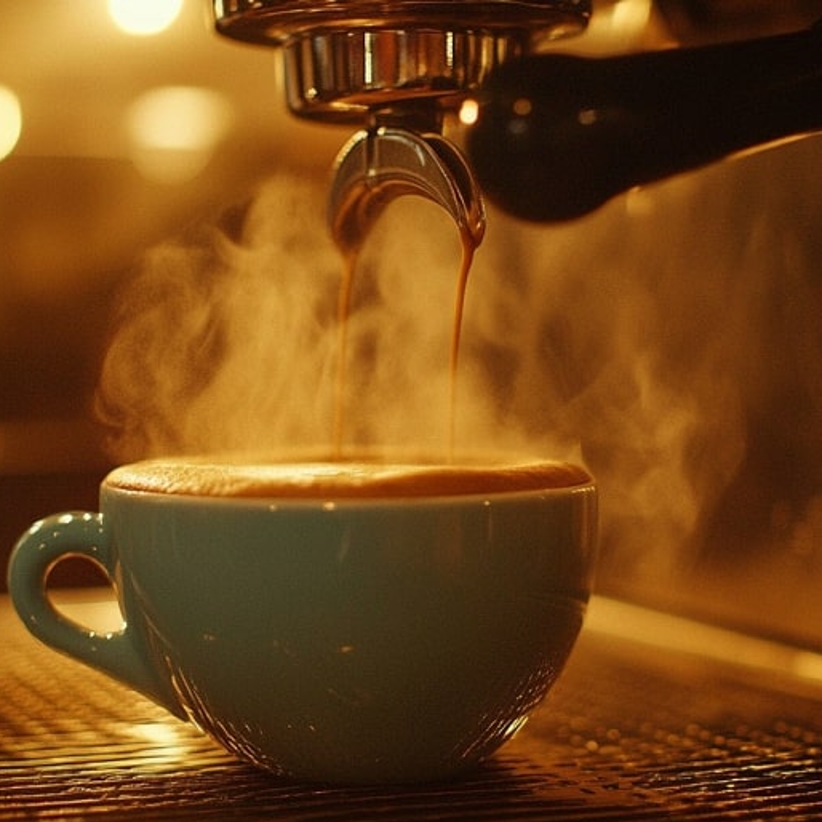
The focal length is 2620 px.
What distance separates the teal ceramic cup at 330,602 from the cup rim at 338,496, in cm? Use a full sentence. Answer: The Euclidean distance from the teal ceramic cup at 330,602 to the cup rim at 338,496 measures 2.0 cm.
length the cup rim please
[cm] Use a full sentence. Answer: Based on the photo, the length of the cup rim is estimated at 9.6 cm.
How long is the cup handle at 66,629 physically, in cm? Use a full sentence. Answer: Tip to tip, the cup handle at 66,629 measures about 5.0 cm.
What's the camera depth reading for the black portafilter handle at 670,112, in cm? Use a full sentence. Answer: From where the picture was taken, the black portafilter handle at 670,112 is about 49.6 cm away.
